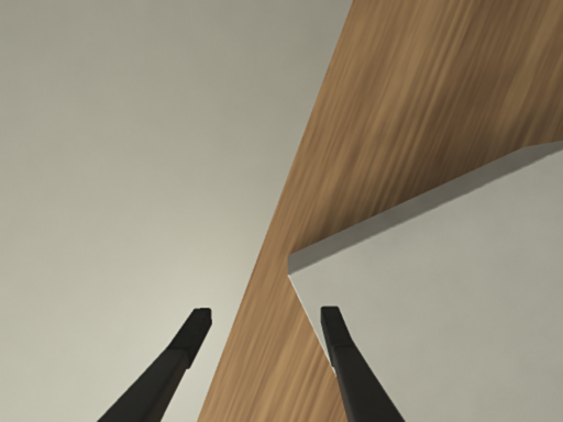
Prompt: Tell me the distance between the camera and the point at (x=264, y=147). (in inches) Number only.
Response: 41.9

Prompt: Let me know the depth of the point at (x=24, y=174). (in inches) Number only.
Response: 42.8

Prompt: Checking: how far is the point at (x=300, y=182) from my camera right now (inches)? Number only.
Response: 9.9

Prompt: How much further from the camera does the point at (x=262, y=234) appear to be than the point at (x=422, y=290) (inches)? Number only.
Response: 34.9

